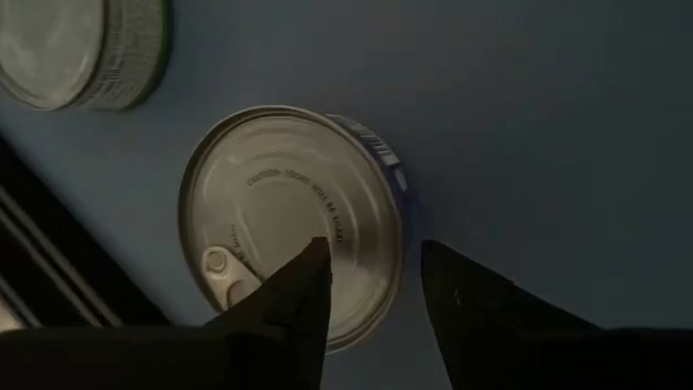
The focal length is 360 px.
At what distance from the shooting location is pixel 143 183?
0.599ft

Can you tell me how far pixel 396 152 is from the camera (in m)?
0.135

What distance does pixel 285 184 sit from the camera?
118 millimetres

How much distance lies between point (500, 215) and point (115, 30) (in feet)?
0.547

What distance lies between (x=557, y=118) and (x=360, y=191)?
0.069 m

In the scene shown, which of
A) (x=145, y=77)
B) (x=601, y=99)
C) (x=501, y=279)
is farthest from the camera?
(x=145, y=77)

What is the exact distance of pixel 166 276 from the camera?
0.188 metres

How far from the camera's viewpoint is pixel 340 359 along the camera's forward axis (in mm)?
159

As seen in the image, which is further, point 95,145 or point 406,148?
point 95,145

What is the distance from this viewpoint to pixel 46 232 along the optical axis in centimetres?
19.7

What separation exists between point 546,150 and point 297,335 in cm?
10.1

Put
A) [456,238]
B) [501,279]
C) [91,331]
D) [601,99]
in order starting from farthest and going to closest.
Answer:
[456,238] > [601,99] > [501,279] > [91,331]

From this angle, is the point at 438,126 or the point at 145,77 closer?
the point at 438,126

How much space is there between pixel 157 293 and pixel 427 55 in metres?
0.180

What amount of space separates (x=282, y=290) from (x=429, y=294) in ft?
0.146

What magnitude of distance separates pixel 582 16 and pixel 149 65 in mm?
172

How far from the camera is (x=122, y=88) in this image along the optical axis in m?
0.164

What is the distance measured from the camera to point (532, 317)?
63mm

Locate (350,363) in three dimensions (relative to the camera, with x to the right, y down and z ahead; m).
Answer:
(0.002, 0.075, 0.157)

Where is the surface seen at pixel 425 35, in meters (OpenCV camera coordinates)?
(0.028, -0.056, 0.125)

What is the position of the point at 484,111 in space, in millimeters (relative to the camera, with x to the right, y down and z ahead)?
(48, -29, 122)

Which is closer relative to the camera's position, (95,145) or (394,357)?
(394,357)

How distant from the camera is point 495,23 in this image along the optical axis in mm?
117
